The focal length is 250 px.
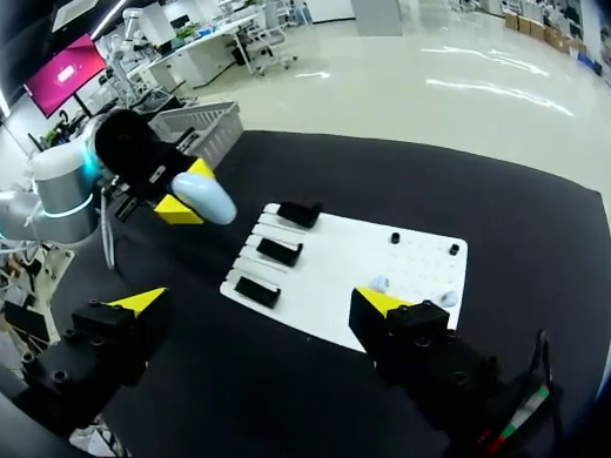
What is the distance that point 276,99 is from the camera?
228.7cm

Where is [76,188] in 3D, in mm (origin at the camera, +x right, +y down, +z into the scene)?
(-330, -52, 245)

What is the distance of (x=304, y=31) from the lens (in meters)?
3.800

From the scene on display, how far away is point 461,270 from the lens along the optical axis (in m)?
0.258

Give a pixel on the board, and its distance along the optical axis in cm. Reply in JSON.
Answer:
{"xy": [320, 296], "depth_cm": 28.7}

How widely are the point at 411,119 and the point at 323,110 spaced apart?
758 mm

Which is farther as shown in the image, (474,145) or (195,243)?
(474,145)

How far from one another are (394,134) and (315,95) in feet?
3.236

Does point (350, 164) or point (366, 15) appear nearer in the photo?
point (350, 164)

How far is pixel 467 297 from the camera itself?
241 millimetres

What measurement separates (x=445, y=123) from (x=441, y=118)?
3.30 inches

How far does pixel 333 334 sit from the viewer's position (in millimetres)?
259

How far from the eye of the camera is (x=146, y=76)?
303.9 centimetres

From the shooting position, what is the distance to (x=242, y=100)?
2500mm

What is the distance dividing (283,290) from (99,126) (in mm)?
285

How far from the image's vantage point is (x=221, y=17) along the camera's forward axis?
349.9 cm

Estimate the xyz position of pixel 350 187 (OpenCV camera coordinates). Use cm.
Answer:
(7.0, -6.2, 37.2)
